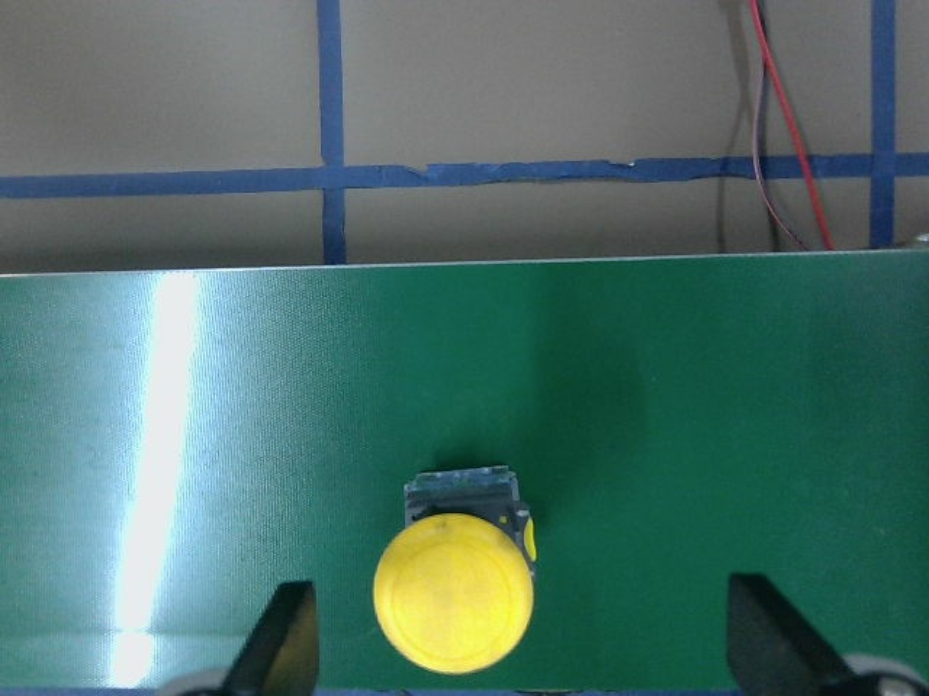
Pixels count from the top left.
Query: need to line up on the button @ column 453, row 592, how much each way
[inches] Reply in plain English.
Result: 0.6 in to the left and 0.2 in down in the gripper's own frame.
